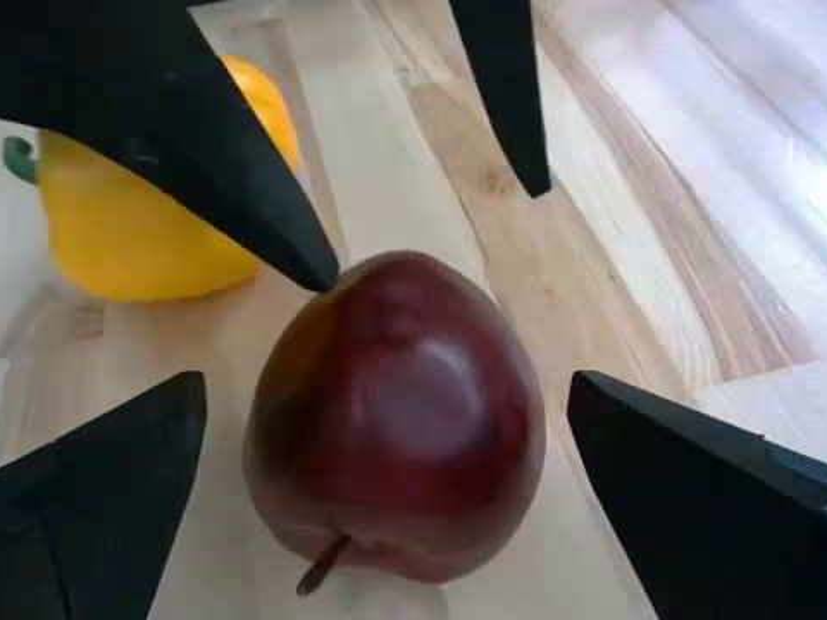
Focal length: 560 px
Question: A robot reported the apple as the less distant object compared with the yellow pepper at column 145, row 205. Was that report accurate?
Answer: yes

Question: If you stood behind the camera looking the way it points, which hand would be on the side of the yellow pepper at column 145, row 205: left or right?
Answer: left

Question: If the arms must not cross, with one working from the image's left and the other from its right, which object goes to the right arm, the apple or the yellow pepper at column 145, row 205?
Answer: the apple

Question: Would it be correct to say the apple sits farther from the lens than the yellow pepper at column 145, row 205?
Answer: no

